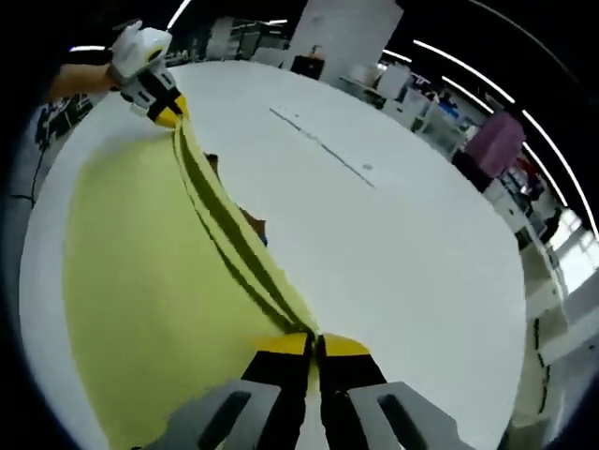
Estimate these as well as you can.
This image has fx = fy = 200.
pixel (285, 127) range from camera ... 31.5 centimetres
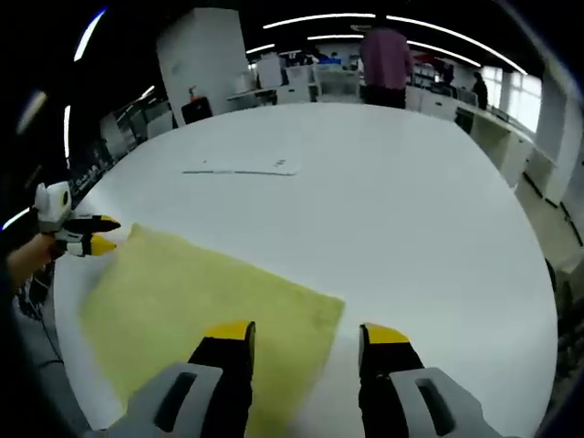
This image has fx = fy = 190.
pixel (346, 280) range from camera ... 16.8 centimetres
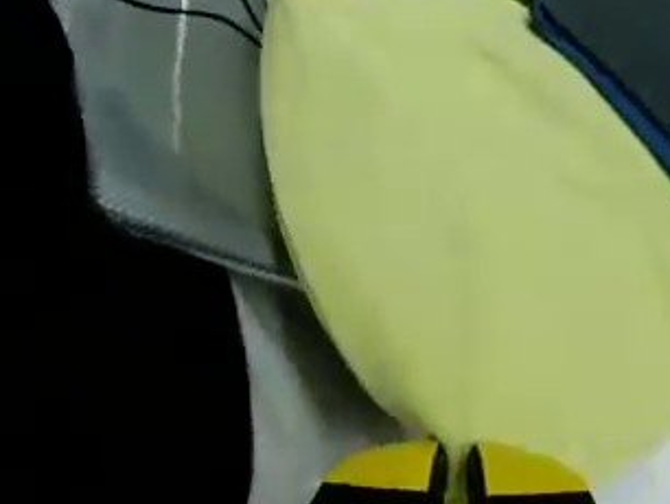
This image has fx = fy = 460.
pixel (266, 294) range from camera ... 28.3 centimetres
